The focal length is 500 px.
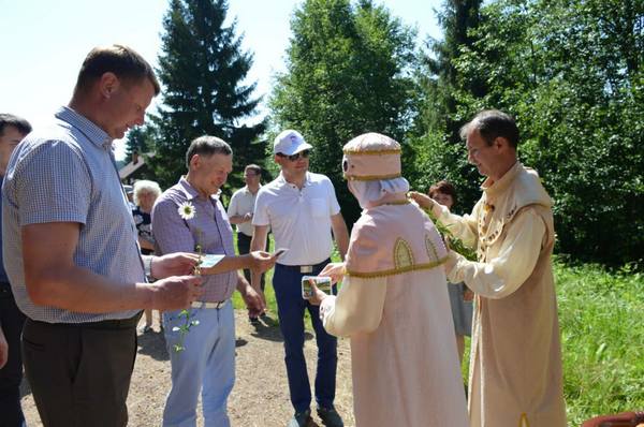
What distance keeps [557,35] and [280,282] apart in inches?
484

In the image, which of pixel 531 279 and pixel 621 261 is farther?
pixel 621 261

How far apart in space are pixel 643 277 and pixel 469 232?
289 inches

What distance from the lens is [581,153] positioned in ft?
39.7

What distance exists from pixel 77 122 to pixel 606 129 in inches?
486

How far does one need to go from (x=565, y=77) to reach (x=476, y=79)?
843 centimetres

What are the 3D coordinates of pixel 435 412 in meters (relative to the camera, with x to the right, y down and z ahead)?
(0.58, 1.02, 2.55)

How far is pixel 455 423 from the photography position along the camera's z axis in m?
2.56

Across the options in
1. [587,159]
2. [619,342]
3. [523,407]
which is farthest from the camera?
[587,159]

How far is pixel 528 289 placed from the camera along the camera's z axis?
3.16 meters

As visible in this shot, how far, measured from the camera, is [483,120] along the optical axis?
10.3 ft

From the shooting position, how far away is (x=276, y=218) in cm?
442

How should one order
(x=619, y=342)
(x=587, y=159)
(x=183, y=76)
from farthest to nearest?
(x=183, y=76)
(x=587, y=159)
(x=619, y=342)

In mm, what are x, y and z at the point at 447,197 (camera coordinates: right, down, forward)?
(1331, -166, 5281)

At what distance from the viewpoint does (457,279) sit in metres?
3.15

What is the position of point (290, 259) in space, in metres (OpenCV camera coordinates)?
(-0.28, 0.40, 4.32)

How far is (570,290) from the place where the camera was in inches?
320

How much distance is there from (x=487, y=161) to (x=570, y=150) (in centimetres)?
1041

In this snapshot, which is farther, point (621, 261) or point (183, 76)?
point (183, 76)

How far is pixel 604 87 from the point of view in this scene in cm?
1212

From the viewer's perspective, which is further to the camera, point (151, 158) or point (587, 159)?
point (151, 158)

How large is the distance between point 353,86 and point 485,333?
30.1m

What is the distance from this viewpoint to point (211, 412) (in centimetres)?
338
